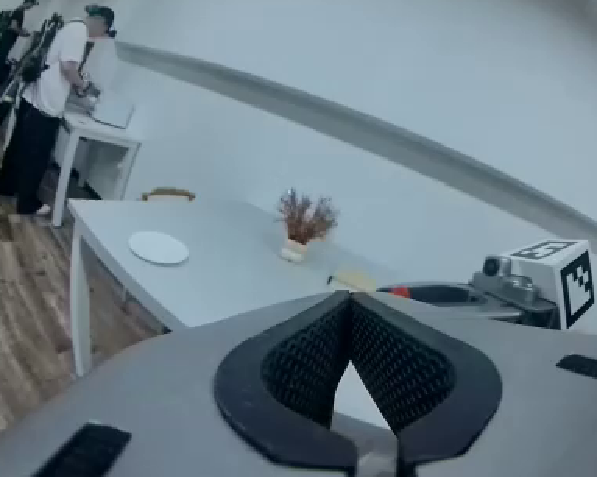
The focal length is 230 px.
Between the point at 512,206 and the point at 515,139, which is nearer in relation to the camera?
the point at 515,139

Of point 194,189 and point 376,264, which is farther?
point 194,189

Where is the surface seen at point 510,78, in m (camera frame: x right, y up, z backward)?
(1.084, 0.776, -0.716)

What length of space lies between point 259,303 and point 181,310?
190mm

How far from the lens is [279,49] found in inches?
42.86

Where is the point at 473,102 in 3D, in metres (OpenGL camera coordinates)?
(0.858, 0.644, -0.825)

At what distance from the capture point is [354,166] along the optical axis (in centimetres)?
122.7

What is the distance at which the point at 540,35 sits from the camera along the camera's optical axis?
55.5cm

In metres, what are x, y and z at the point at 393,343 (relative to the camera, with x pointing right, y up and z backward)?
(0.033, -0.040, -0.081)

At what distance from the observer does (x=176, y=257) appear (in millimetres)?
600

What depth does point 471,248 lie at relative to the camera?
1108 mm

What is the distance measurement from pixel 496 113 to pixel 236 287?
1.352 m

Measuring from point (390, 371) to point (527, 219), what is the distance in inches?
60.67

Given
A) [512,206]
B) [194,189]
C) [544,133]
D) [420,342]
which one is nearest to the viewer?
[420,342]

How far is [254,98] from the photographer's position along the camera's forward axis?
1341 mm

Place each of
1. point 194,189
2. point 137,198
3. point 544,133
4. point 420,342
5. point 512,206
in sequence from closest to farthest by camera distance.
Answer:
1. point 420,342
2. point 544,133
3. point 512,206
4. point 194,189
5. point 137,198

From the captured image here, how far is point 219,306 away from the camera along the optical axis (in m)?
0.524

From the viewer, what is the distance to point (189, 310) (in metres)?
0.468

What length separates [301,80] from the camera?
1085 millimetres

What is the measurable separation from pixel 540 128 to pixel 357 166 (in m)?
1.040

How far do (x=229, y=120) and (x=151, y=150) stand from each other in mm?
738

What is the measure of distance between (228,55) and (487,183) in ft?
5.780

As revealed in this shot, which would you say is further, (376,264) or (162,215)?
(376,264)
